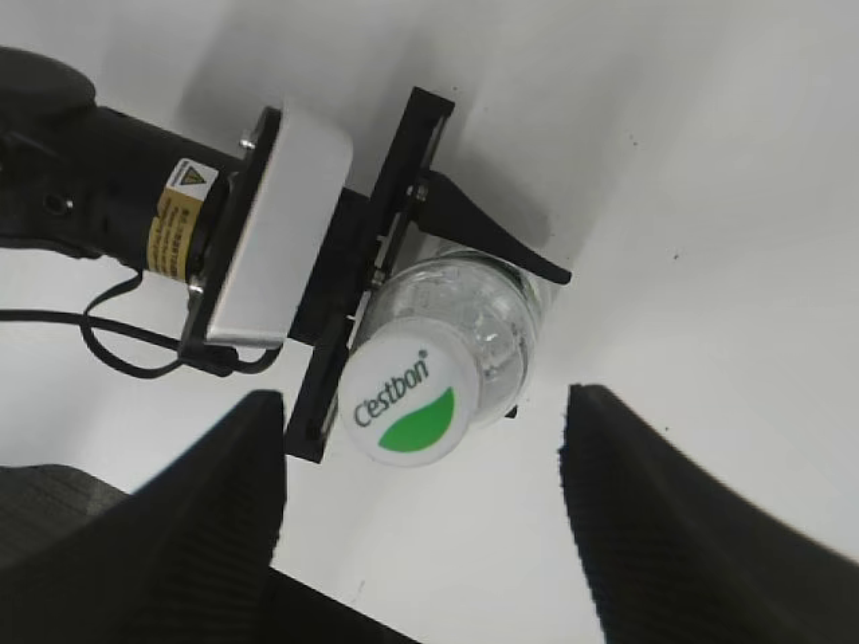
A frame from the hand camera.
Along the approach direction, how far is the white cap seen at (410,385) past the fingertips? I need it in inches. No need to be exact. 1 in
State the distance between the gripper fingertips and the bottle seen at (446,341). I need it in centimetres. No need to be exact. 3 cm
